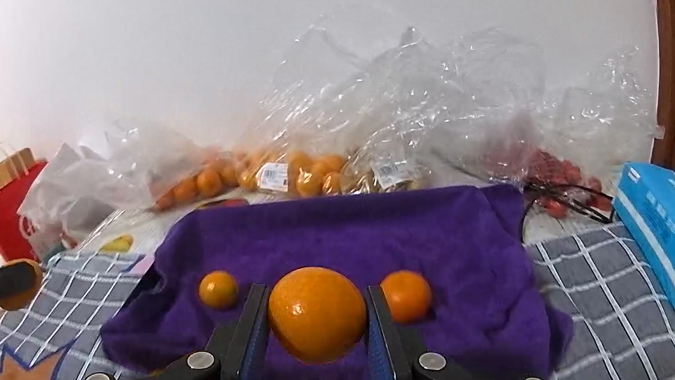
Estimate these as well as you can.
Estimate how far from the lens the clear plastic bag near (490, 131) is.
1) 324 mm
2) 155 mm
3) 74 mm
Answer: 1)
